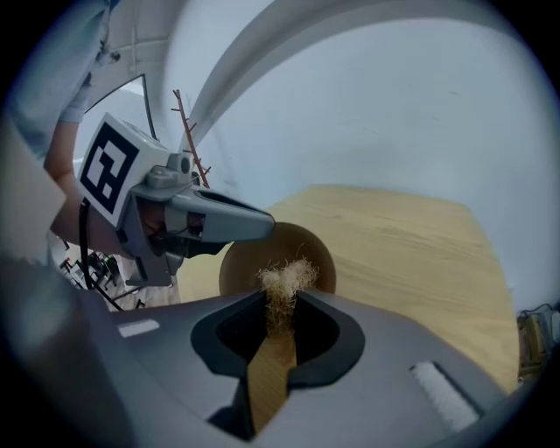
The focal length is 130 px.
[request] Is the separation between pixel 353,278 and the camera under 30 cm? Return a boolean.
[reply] True
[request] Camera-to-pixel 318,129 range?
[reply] 42.2 cm.
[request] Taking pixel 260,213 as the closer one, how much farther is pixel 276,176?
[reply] 57.0 cm.
